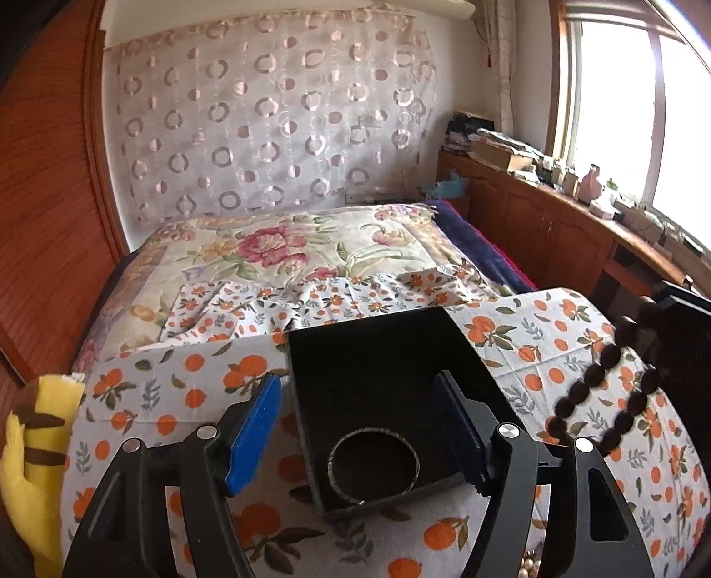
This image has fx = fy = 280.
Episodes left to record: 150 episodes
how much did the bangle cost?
can't tell from the photo
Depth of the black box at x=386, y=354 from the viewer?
Close to 8.6 inches.
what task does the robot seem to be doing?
It seems to be putting jewelry into an open box.
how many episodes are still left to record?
150 episodes
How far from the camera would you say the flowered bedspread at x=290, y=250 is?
The camera is 38.1 inches from the flowered bedspread at x=290, y=250.
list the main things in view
two robot arms, open black box, bangle, dark bead string, patterned cloth, bed, curtains, wooden cabinets, window
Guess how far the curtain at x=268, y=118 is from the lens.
60.4 inches.
